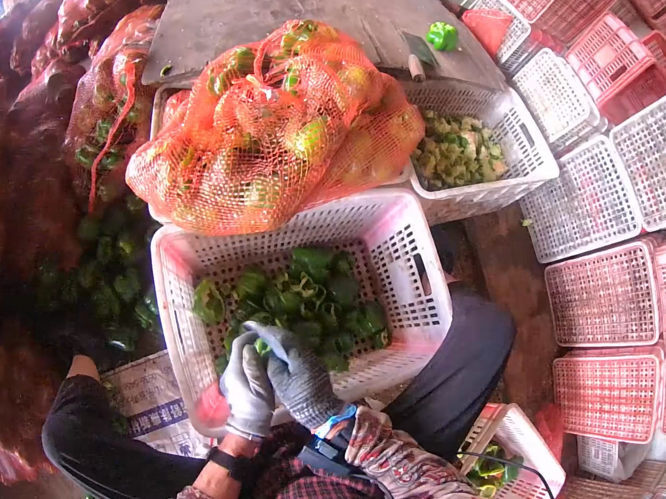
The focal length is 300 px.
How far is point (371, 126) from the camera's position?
1.486ft

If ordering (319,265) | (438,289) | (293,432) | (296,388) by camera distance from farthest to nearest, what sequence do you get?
(319,265)
(438,289)
(293,432)
(296,388)

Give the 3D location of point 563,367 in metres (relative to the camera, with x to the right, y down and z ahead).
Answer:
(0.935, 0.466, 0.856)

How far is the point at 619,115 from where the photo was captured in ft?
2.063

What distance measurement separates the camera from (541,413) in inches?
30.86

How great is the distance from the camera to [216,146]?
359mm

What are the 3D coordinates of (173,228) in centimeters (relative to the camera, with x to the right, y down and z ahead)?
(-29.1, -4.2, 48.1)

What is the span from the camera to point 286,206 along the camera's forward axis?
406mm

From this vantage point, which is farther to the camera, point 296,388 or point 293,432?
point 293,432

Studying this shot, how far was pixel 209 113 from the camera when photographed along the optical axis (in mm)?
386

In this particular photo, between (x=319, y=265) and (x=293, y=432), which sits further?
(x=319, y=265)

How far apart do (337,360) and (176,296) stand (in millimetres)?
424

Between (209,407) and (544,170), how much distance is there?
1.095 m

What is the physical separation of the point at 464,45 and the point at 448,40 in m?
0.138

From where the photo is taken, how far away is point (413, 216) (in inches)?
24.57

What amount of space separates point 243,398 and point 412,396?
0.267m

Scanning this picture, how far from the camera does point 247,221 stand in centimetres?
40.1

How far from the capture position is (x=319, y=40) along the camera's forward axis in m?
0.475

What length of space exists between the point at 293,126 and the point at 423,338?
557 mm

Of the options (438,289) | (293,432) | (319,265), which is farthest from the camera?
(319,265)

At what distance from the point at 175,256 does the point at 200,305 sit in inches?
6.30

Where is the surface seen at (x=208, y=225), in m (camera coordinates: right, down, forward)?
(-0.179, -0.037, 0.395)
